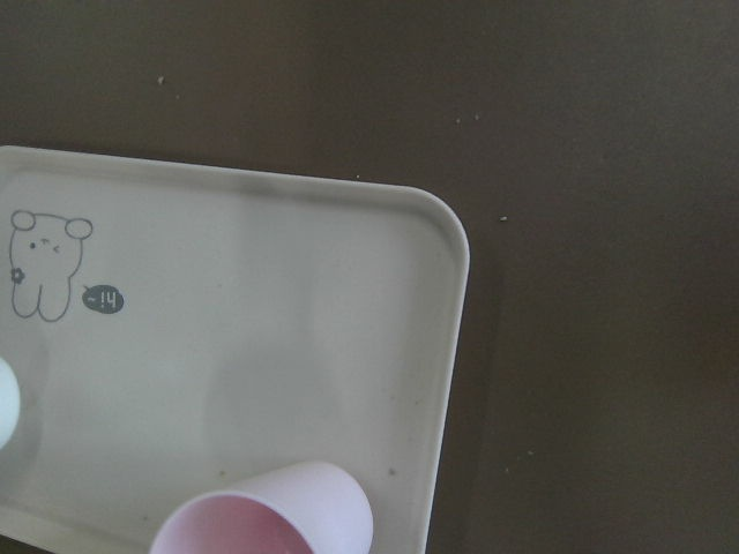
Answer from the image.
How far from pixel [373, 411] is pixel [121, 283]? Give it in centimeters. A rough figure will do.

16 cm.

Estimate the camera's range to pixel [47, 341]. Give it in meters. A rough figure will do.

0.32 m.

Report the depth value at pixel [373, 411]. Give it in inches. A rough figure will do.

10 in.

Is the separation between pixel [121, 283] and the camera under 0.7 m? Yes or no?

Yes.

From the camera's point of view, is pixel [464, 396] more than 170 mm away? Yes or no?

Yes.

